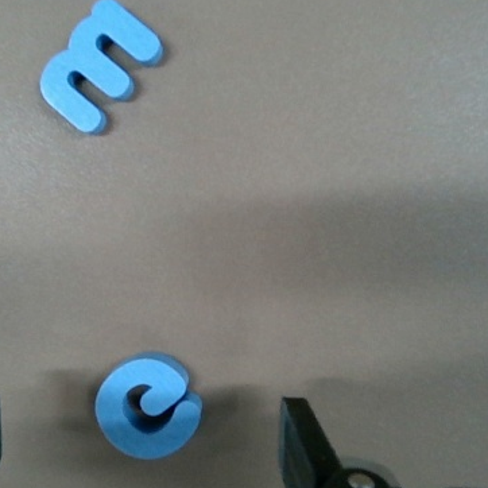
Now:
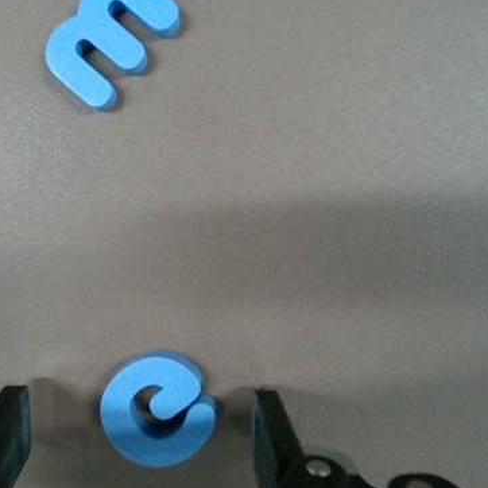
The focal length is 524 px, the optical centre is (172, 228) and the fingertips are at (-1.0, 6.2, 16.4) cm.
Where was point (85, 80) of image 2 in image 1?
[77, 108]
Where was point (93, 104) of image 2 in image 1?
[84, 129]
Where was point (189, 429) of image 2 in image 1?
[176, 424]
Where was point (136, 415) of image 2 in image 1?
[127, 412]
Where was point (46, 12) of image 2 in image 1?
[41, 46]
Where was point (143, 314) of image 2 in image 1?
[135, 319]
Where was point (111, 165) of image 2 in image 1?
[102, 183]
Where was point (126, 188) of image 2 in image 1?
[116, 204]
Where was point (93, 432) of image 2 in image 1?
[91, 425]
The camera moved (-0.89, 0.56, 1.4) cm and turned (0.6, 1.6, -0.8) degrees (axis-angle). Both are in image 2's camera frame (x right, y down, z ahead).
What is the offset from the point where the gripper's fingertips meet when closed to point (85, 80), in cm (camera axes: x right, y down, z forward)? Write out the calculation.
In image 1: (77, 108)
Lens distortion: small
Corrected for the turn = (77, 108) rotated by (-0.6, -1.6, 0.8) degrees = (64, 112)
Parallax in y = 112 − 80 = 32 px
Pixels from centre = 112 − 228 = -116 px
Depth = (focal length × move down − pixels from centre × move ahead) / parallax = (524 × 0.56 − (-116) × 1.4) / 32 = (293.44 − (-162.4)) / 32 = 455.84 / 32 = 14.2 cm
Right of the camera = (x − centre x) × depth / focal length = (85 − 172) × 14.2 / 524 = -2.4 cm
Down from the camera = (y − centre y) × depth / focal length = (80 − 228) × 14.2 / 524 = -4.0 cm
Offset = (right, down, depth) − fingertips = (-2.4, -4.0, 14.2) − (-1.0, 6.2, 16.4) = (-1.4, -10.2, -2.2) cm
Between the fingers? no
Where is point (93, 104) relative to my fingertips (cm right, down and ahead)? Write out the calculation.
In image 1: (84, 129)
Lens distortion: small
Corrected for the turn = (84, 129) rotated by (-0.6, -1.6, 0.8) degrees = (70, 133)
Parallax in y = 133 − 104 = 29 px
Pixels from centre = 133 − 228 = -95 px
Depth = (focal length × move down − pixels from centre × move ahead) / parallax = (524 × 0.56 − (-95) × 1.4) / 29 = (293.44 − (-133)) / 29 = 426.44 / 29 = 14.7 cm
Right of the camera = (x − centre x) × depth / focal length = (93 − 172) × 14.7 / 524 = -2.2 cm
Down from the camera = (y − centre y) × depth / focal length = (104 − 228) × 14.7 / 524 = -3.5 cm
Offset = (right, down, depth) − fingertips = (-2.2, -3.5, 14.7) − (-1.0, 6.2, 16.4) = (-1.2, -9.7, -1.7) cm
Between the fingers? no
